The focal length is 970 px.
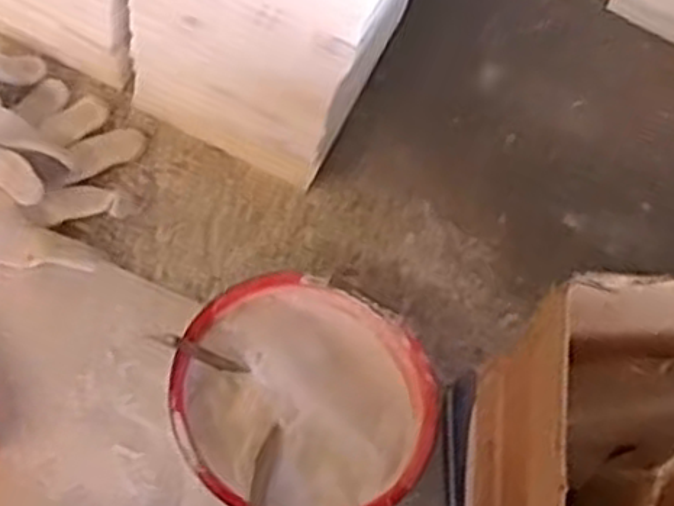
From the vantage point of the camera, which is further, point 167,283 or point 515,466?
point 167,283

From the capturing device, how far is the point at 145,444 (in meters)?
0.63

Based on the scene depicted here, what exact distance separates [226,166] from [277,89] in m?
0.12

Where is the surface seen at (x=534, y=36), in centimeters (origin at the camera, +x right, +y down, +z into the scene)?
(15.7, -17.6, 85.4)

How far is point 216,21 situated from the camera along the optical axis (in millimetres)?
633

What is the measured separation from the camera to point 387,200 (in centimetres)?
76.4

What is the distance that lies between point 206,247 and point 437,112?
0.727 ft

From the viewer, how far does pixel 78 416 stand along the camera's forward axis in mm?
629

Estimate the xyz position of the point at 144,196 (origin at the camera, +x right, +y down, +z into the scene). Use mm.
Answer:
(-145, -43, 724)

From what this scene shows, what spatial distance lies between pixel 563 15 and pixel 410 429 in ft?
1.35

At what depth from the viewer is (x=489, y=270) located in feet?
2.47

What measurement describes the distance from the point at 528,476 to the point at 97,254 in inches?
13.62

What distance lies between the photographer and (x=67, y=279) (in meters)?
0.67

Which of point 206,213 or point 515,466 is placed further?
point 206,213

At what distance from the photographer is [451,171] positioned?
2.576ft

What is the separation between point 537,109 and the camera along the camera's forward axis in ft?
2.71

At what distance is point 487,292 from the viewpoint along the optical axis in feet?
2.45

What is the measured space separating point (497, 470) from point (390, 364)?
0.12 meters

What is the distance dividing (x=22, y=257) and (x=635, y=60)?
52.5 centimetres

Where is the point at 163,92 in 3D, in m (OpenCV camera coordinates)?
(-0.130, -0.120, 0.725)
